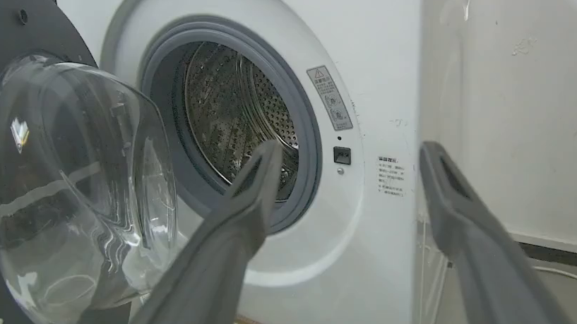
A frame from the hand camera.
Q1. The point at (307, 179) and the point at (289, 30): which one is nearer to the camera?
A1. point at (289, 30)

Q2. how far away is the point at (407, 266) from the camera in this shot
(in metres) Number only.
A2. 0.418

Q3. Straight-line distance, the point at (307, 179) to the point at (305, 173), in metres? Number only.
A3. 0.010

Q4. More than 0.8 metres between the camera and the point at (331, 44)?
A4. No.

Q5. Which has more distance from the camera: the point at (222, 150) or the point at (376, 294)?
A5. point at (222, 150)

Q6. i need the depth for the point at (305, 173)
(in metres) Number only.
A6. 0.470

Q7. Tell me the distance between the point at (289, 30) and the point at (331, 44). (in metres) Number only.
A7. 0.066

